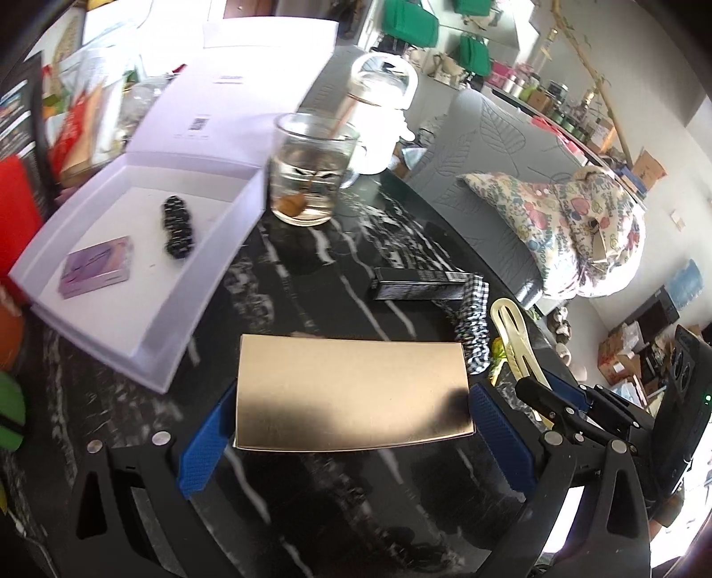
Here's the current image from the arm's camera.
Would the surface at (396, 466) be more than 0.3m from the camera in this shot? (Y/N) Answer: N
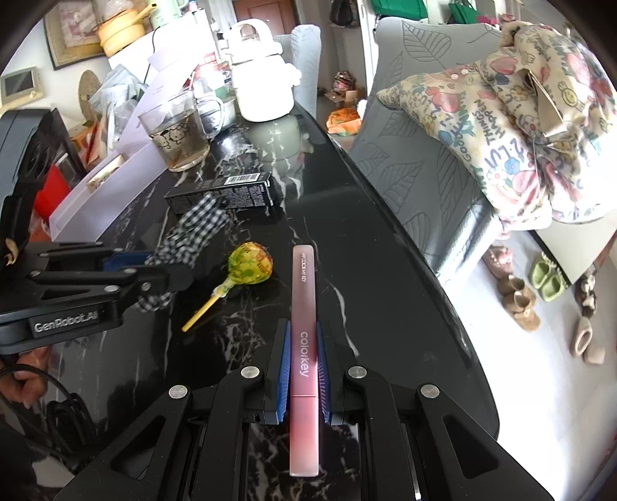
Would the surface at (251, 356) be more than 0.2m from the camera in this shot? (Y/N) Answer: N
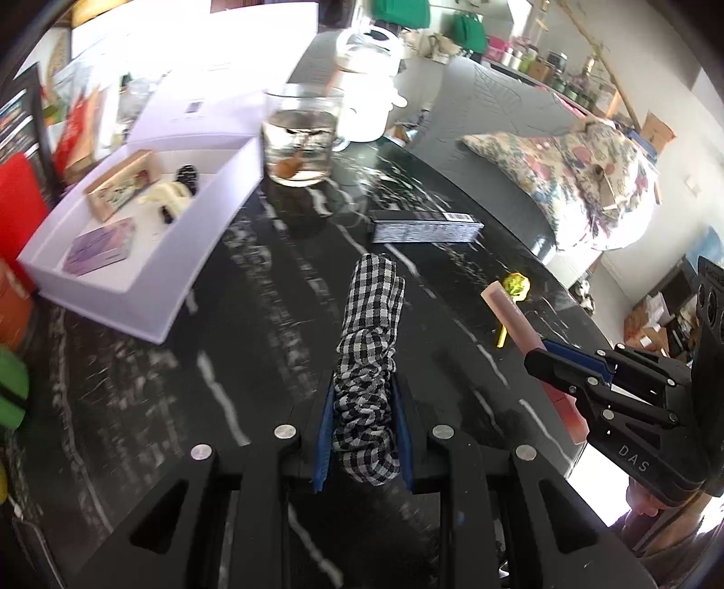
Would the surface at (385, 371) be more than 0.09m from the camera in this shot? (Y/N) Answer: Y
